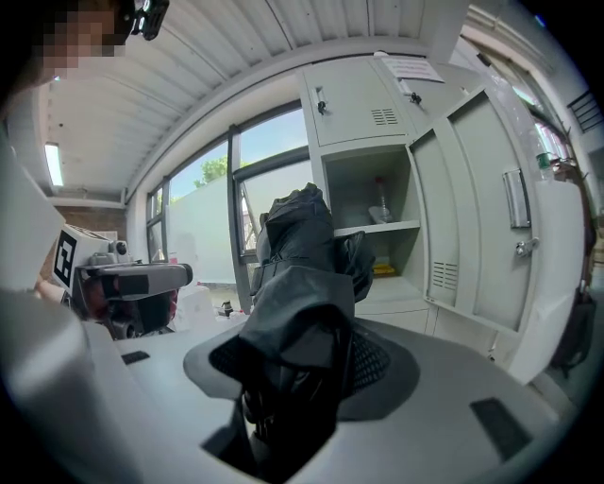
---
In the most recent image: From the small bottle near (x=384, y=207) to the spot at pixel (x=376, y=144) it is 32.5cm.
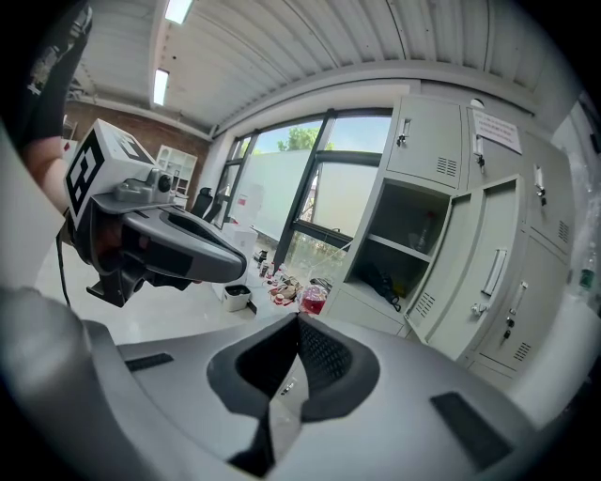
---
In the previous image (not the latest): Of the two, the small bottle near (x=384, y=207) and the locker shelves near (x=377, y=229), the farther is the small bottle.
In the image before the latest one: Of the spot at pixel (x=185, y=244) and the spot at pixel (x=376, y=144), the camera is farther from the spot at pixel (x=185, y=244).
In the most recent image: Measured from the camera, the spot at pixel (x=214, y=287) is 143.9cm away.
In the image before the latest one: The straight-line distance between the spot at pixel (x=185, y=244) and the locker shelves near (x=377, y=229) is 126.6cm.
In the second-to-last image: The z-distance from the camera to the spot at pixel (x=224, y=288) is 148.1cm.
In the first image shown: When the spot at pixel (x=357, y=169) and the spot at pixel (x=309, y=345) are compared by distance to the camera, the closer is the spot at pixel (x=309, y=345).
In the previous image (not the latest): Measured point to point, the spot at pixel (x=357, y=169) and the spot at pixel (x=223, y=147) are 174.3cm apart.
